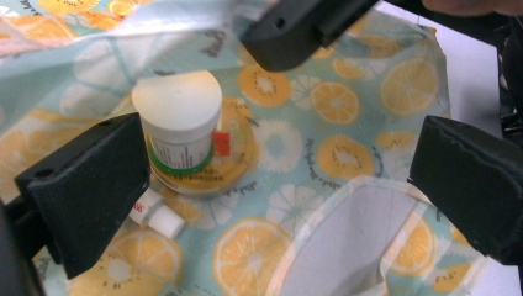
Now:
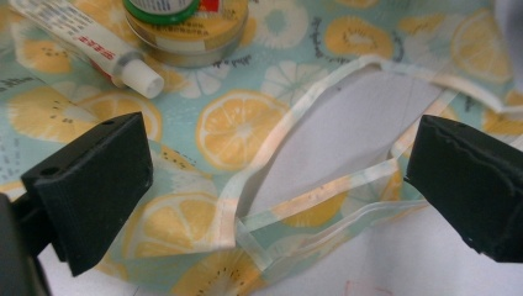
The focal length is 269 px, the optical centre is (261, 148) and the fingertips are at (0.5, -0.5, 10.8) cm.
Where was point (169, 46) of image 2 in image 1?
[189, 191]
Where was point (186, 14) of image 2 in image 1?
[204, 164]
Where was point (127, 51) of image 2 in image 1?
[154, 201]
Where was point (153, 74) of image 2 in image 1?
[176, 219]
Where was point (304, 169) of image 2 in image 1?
[308, 292]
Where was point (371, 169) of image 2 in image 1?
[365, 293]
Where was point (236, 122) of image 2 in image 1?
[247, 251]
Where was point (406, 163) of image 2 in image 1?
[393, 278]
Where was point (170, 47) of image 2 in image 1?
[190, 192]
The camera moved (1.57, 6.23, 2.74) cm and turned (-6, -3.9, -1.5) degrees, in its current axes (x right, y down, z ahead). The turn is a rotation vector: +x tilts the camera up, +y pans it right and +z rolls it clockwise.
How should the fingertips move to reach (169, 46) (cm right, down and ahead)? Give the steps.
Match in image 1: (189, 191)
Lens distortion: small
Without the rotation = (189, 191) rotated by (6, 3.9, 1.5) degrees = (208, 160)
Parallax in y = 160 − 46 = 114 px
Pixels from centre = 160 − 148 = 12 px
Depth = (focal length × move down − pixels from centre × move ahead) / parallax = (269 × 6.23 − 12 × 2.74) / 114 = (1675.87 − 32.88) / 114 = 1642.99 / 114 = 14.4 cm
Right of the camera = (x − centre x) × depth / focal length = (169 − 261) × 14.4 / 269 = -4.9 cm
Down from the camera = (y − centre y) × depth / focal length = (46 − 148) × 14.4 / 269 = -5.5 cm
Offset = (right, down, depth) − fingertips = (-4.9, -5.5, 14.4) − (0.5, -0.5, 10.8) = (-5.4, -5.0, 3.6) cm
Is that point where the fingertips would close? no
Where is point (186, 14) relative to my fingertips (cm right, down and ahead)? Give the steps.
Match in image 1: (204, 164)
Lens distortion: small
Without the rotation = (204, 164) rotated by (6, 3.9, 1.5) degrees = (223, 135)
Parallax in y = 135 − 14 = 121 px
Pixels from centre = 135 − 148 = -13 px
Depth = (focal length × move down − pixels from centre × move ahead) / parallax = (269 × 6.23 − (-13) × 2.74) / 121 = (1675.87 − (-35.62)) / 121 = 1711.49 / 121 = 14.1 cm
Right of the camera = (x − centre x) × depth / focal length = (186 − 261) × 14.1 / 269 = -3.9 cm
Down from the camera = (y − centre y) × depth / focal length = (14 − 148) × 14.1 / 269 = -7.0 cm
Offset = (right, down, depth) − fingertips = (-3.9, -7.0, 14.1) − (0.5, -0.5, 10.8) = (-4.4, -6.5, 3.3) cm
Is that point where the fingertips would close? no
